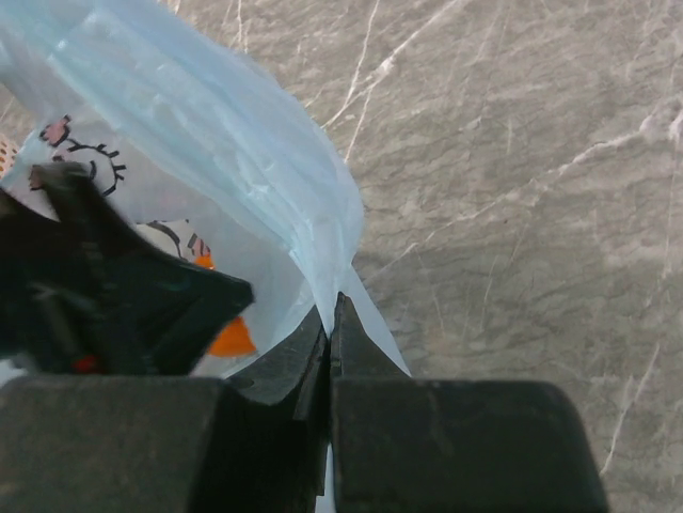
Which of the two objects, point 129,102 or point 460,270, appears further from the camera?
point 460,270

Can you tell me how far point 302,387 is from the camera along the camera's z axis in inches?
2.85

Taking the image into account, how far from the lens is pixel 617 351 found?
226 millimetres

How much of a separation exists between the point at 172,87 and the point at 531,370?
0.758 feet

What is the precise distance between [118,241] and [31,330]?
47 millimetres

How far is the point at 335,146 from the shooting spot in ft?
1.16

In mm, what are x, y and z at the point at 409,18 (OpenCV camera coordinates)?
(52, -208, 367)

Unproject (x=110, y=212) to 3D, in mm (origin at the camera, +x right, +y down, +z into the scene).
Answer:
(-85, -15, 147)

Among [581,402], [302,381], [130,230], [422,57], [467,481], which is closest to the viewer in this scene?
[467,481]

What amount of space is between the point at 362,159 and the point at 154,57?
19.7 centimetres

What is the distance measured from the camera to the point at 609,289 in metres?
0.24

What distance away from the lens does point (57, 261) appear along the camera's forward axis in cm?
15.0

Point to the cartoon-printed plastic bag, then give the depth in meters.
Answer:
(215, 119), 0.158 meters

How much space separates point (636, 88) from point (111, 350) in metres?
0.33

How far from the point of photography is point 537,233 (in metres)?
0.26

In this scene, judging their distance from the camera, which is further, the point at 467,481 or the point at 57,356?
the point at 57,356

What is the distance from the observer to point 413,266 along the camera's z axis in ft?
0.95

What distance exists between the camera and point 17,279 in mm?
148
